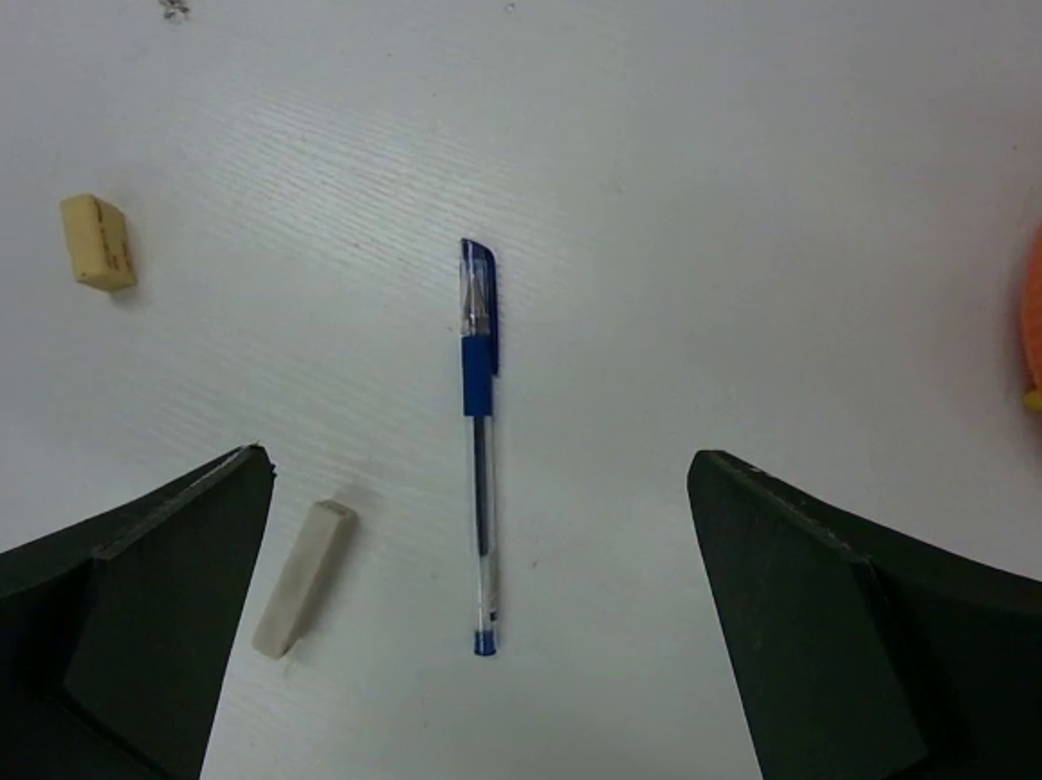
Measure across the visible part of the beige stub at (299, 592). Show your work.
Actual span ≈ 5.7 cm
Opposite edges: (270, 658), (340, 503)
Span in the image = sqrt((340 - 270)^2 + (658 - 503)^2) = 170 px
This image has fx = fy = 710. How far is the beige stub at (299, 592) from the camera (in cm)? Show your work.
Distance = focal length * actual span / span in the image = 710 * 5.7 / 170 = 23.8 cm
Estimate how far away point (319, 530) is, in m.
0.244
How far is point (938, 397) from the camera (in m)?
0.245
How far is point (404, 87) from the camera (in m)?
0.276
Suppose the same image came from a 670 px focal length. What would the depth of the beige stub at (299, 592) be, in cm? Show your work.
Distance = focal length * actual span / span in the image = 670 * 5.7 / 170 = 22.5 cm
